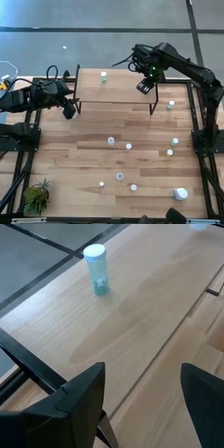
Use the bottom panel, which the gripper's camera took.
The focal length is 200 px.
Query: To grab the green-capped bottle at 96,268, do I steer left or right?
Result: left
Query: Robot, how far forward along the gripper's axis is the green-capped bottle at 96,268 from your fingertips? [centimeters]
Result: 16.8
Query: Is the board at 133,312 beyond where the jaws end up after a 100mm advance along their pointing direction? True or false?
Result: True.
